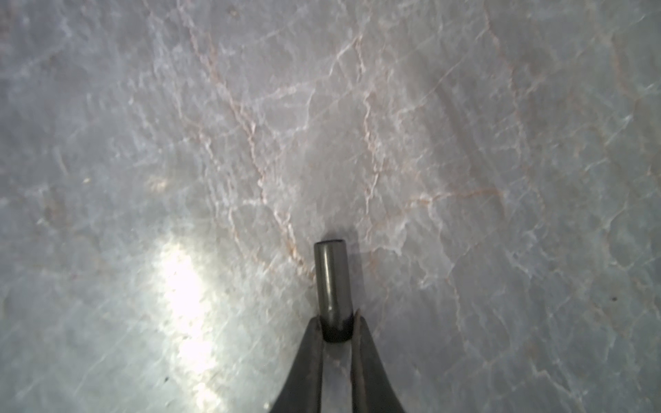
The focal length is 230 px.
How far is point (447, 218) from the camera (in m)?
0.103
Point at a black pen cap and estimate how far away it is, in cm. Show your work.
Pixel: (331, 283)
Edge pixels: (317, 293), (350, 289)
Size in pixels = √((350 - 317)² + (293 - 289)²) = 33 px
Physical size ≈ 1.3 cm
Distance from the camera = focal length · physical size / size in pixels = 230 · 1.3 / 33 = 9.1 cm
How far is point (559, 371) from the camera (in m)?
0.104
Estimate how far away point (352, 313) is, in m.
0.094
